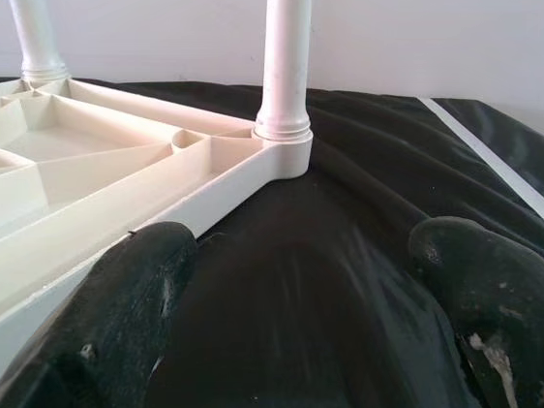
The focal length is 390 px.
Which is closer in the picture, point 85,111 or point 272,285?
point 272,285

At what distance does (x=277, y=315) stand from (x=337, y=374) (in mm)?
46

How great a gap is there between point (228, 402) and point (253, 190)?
0.573ft

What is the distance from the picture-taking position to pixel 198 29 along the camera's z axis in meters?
0.540

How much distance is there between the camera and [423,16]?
0.510 metres

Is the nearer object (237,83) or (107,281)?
(107,281)

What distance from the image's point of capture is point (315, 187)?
0.343m

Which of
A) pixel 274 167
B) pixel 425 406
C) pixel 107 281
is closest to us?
pixel 107 281

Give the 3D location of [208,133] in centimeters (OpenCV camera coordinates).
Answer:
(-5.9, -6.6, 36.6)

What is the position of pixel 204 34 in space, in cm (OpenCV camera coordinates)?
(-9.4, -23.6, 54.3)

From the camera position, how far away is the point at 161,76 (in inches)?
22.69

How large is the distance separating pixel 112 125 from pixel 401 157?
280 millimetres

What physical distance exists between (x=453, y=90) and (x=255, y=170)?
393 millimetres

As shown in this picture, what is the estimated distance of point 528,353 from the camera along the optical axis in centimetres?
6.2

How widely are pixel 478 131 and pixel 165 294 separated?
0.473 meters

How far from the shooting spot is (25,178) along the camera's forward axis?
0.255 meters

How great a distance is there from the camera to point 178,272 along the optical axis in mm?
85

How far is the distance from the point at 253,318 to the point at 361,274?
0.077 meters

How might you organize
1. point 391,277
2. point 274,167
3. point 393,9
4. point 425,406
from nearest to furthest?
point 425,406, point 391,277, point 274,167, point 393,9

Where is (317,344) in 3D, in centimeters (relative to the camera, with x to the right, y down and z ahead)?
(2.3, 7.2, 20.3)

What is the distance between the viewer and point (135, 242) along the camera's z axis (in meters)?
0.080

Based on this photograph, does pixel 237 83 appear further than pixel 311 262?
Yes

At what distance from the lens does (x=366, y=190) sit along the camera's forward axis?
339mm
